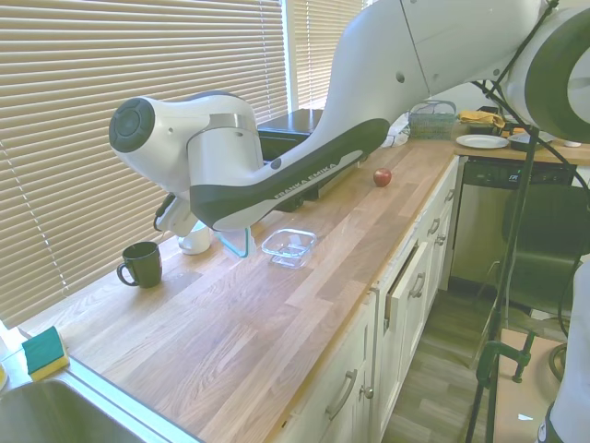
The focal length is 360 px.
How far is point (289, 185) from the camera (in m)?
0.408
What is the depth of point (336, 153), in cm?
37.9
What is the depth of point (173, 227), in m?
0.602
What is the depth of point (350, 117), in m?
0.364
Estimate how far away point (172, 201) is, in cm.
58.5
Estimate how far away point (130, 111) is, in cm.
43.0
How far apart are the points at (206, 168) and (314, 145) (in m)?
0.139
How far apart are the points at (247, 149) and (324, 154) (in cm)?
11.5
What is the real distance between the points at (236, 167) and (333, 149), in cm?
12.4
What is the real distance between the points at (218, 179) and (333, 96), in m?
0.161
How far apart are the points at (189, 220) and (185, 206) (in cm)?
4.3
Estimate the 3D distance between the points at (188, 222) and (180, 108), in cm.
24.4
